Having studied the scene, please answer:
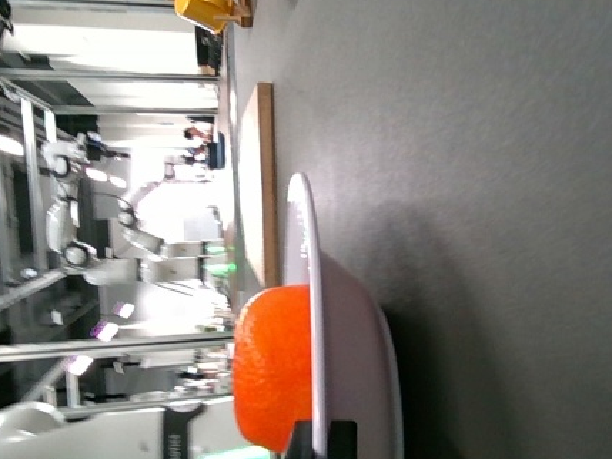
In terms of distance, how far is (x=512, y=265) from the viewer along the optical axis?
0.136m

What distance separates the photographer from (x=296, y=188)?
24.5 centimetres

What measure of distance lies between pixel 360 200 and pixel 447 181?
0.103 metres

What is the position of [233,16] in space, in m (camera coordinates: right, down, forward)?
(-0.116, -0.344, 0.929)

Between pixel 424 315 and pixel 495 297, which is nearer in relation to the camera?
pixel 495 297

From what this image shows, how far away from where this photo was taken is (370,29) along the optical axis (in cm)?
25.3

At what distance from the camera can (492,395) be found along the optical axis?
0.482 feet

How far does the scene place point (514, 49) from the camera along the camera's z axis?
0.441ft

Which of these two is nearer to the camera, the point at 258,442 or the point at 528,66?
the point at 528,66

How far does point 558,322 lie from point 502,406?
1.42 inches

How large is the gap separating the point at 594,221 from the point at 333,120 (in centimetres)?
24.0

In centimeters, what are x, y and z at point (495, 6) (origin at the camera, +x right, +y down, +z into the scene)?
(4.9, -5.8, 14.3)

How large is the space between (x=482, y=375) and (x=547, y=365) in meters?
0.033

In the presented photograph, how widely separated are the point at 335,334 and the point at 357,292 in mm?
20

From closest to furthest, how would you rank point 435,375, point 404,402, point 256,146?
point 435,375 → point 404,402 → point 256,146

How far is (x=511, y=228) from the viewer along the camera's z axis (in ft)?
0.449

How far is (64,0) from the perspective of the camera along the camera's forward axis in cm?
203.3

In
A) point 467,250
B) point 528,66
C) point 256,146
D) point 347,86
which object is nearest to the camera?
point 528,66

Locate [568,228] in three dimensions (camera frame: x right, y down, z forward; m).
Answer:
(0.056, 0.000, 0.114)

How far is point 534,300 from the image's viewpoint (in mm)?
127

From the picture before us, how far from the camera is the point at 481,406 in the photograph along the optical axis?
0.154 metres

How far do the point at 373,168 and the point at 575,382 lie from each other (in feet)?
0.519

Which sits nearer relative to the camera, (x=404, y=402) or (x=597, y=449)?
(x=597, y=449)
